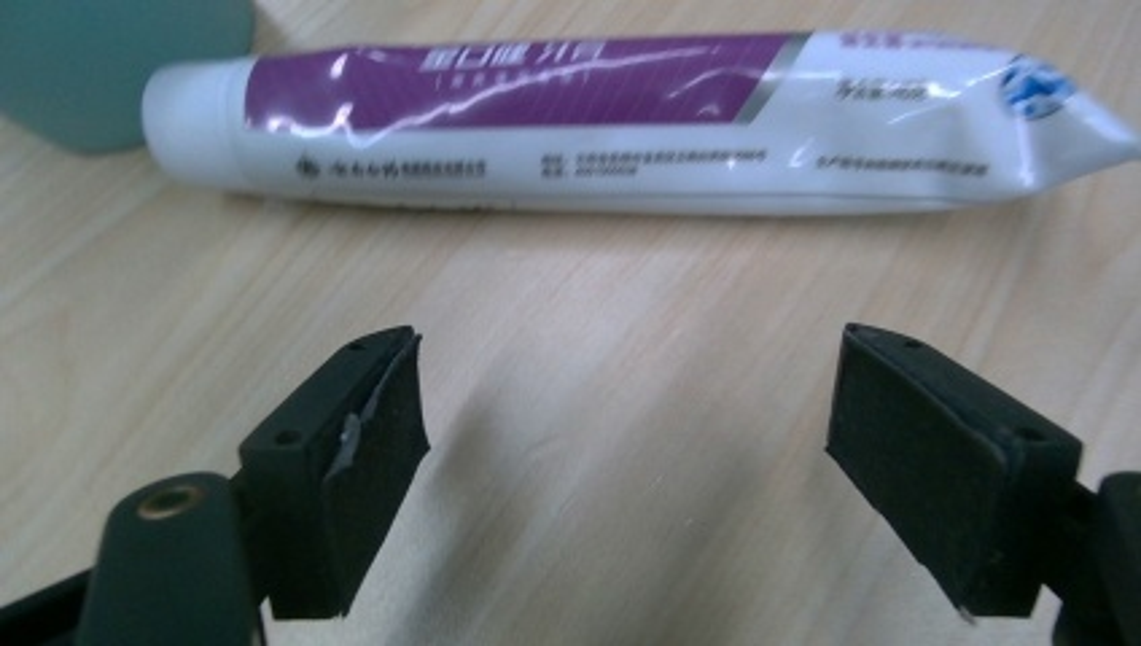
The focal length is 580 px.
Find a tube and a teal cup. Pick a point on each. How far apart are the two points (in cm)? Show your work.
Tube: at (846, 122), depth ~ 11.6 cm
Teal cup: at (84, 47), depth ~ 11.9 cm
Difference in the image plane ~ 15.6 cm
Depth difference = 11.9 - 11.6 = 0.3 cm
Total distance = sqrt(difference in the image plane**2 + depth difference**2) = sqrt(15.6**2 + 0.3**2) = 15.6 cm
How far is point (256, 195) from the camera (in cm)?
14.2
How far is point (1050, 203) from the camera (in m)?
0.136
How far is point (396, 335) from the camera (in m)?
0.090
